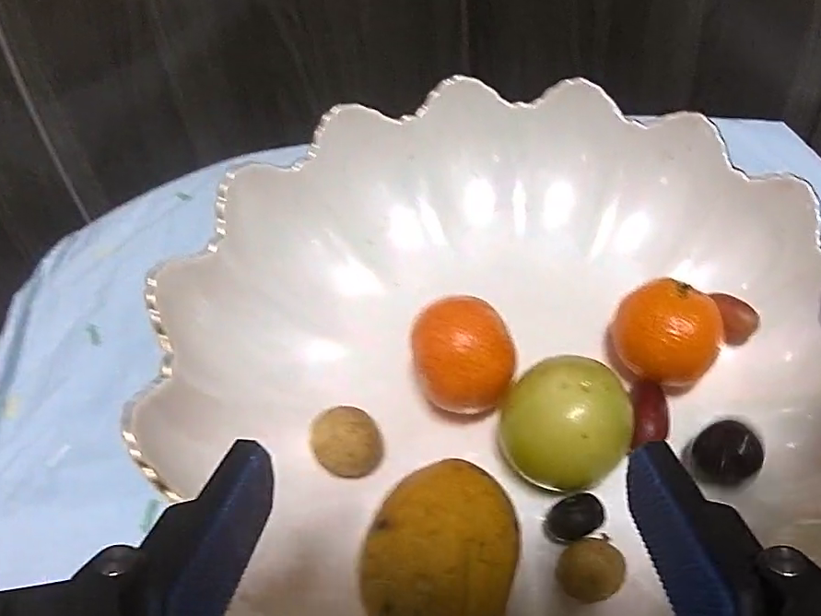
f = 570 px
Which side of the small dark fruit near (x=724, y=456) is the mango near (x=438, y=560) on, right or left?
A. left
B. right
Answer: A
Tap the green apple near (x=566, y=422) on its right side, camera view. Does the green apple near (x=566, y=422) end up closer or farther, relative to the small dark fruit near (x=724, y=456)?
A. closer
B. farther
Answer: B
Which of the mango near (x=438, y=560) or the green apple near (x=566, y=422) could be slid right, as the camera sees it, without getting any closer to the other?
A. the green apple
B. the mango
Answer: A
